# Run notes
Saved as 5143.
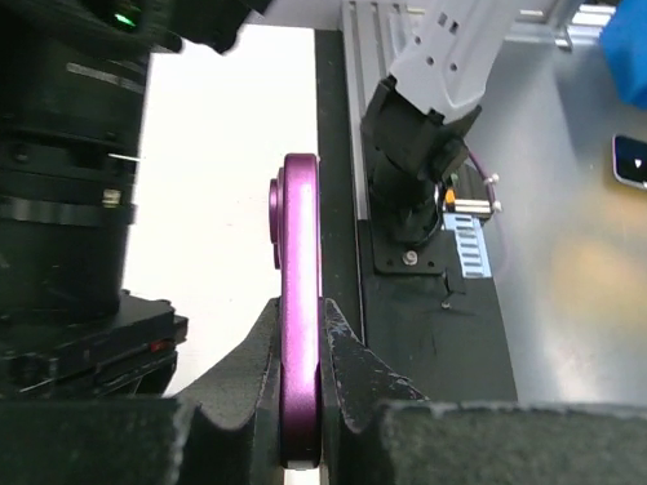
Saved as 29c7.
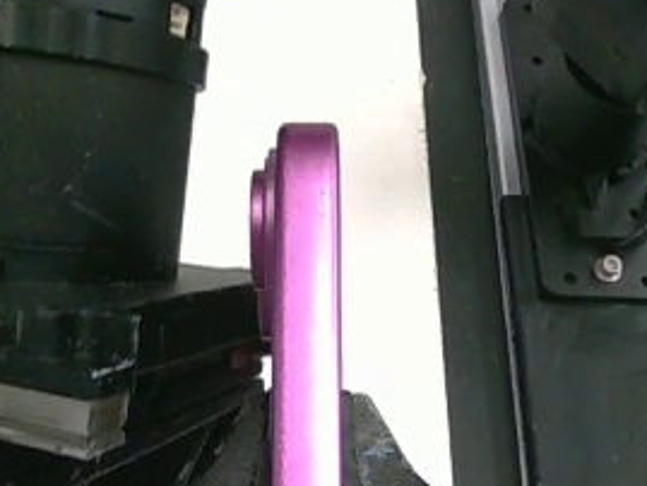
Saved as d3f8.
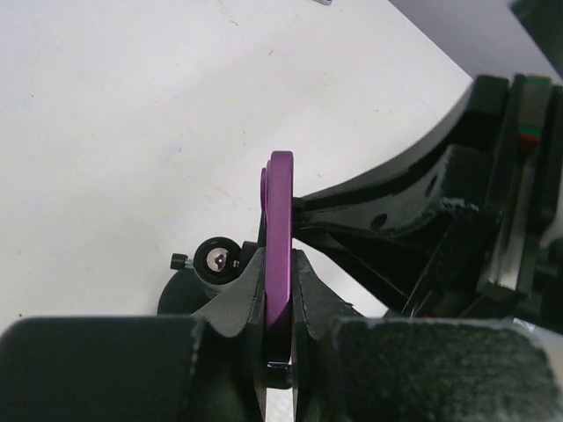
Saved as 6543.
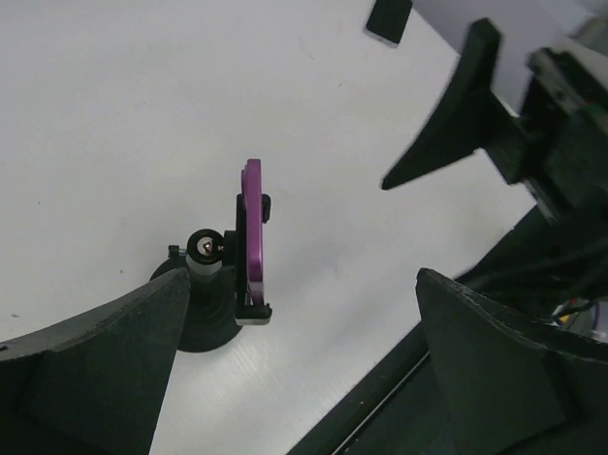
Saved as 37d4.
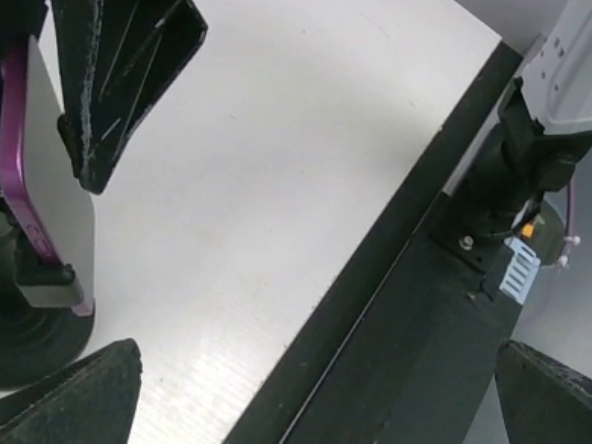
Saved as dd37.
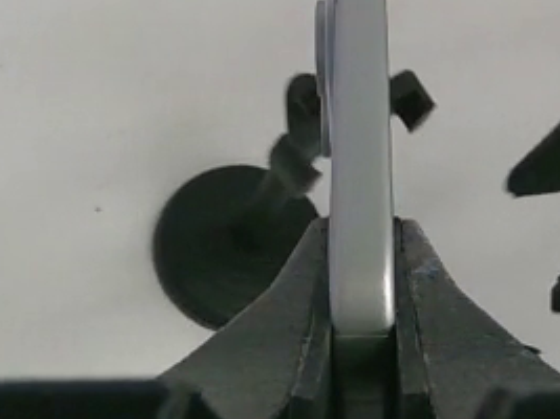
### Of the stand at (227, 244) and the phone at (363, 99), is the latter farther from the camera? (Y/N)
N.

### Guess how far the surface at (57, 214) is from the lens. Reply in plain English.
From the viewpoint of this photo, the surface at (57, 214) is 52.5 centimeters away.

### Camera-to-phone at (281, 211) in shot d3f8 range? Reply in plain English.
The phone at (281, 211) in shot d3f8 sits 11.6 centimeters from the camera.

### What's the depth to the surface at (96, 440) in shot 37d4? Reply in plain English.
The surface at (96, 440) in shot 37d4 appears at a camera distance of 11.8 centimeters.

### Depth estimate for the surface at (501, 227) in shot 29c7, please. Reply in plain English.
The depth of the surface at (501, 227) in shot 29c7 is 48.9 centimeters.

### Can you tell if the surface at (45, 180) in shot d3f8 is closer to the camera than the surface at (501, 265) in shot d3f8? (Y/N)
N.

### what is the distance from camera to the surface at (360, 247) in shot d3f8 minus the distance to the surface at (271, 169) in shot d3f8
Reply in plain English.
Depth-wise, the surface at (360, 247) in shot d3f8 exceeds the surface at (271, 169) in shot d3f8 by 4.5 centimeters.

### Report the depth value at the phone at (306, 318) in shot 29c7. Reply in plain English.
The distance between the lens and the phone at (306, 318) in shot 29c7 is 11.4 centimeters.

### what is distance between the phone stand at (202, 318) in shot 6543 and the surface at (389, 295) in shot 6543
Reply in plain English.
Going straight from the phone stand at (202, 318) in shot 6543 to the surface at (389, 295) in shot 6543 covers 23.2 centimeters.

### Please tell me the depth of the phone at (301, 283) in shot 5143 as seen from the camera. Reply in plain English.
By my estimate, the phone at (301, 283) in shot 5143 is 11.1 centimeters from the camera.

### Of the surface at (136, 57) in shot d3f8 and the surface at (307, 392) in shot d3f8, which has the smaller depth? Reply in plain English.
In the comparison between the surface at (136, 57) in shot d3f8 and the surface at (307, 392) in shot d3f8, the closer to the camera is the surface at (307, 392) in shot d3f8.

